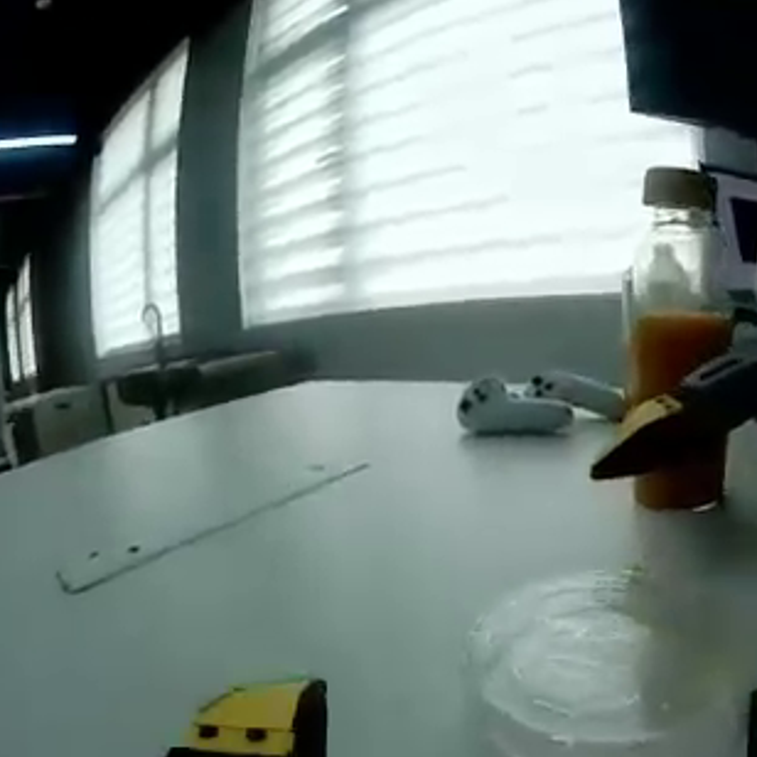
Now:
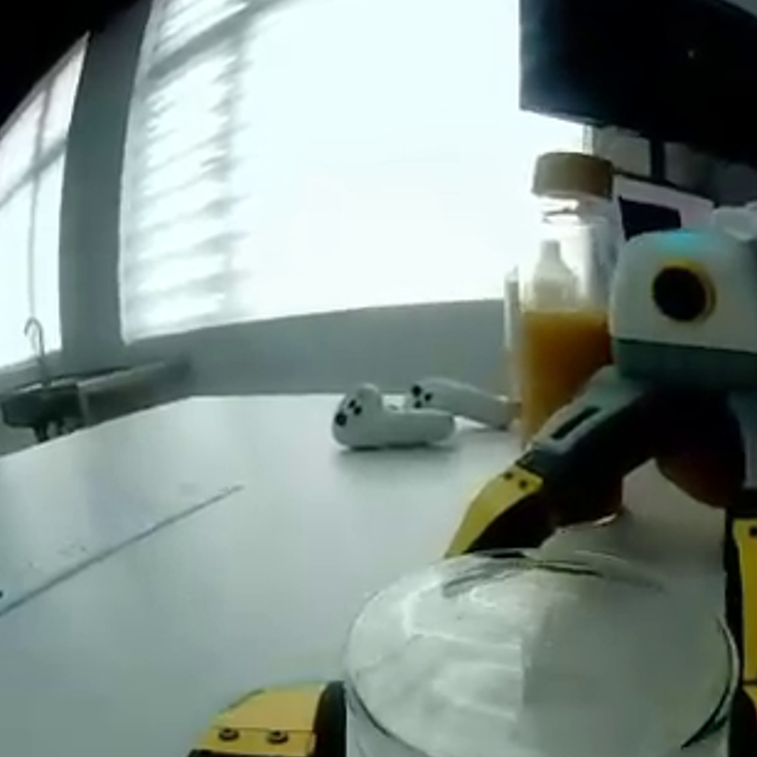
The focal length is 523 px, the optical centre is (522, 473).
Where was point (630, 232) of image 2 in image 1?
[748, 228]
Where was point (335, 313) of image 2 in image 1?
[456, 303]
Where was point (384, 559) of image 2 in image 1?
[501, 534]
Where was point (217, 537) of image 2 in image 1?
[348, 509]
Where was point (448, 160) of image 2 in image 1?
[562, 157]
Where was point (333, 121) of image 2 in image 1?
[445, 118]
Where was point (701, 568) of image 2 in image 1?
out of view
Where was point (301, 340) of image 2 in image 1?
[423, 328]
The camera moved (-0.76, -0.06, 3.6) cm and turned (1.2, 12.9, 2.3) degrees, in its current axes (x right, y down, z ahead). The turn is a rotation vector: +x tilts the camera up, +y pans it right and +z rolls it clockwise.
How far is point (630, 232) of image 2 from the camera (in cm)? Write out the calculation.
Same point in image 1: (748, 228)
Lens distortion: too large to triangulate
Depth by eye ≈ 80.7 cm
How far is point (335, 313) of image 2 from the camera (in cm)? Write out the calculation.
Same point in image 1: (456, 303)
Lens distortion: too large to triangulate
Depth by eye ≈ 130.3 cm
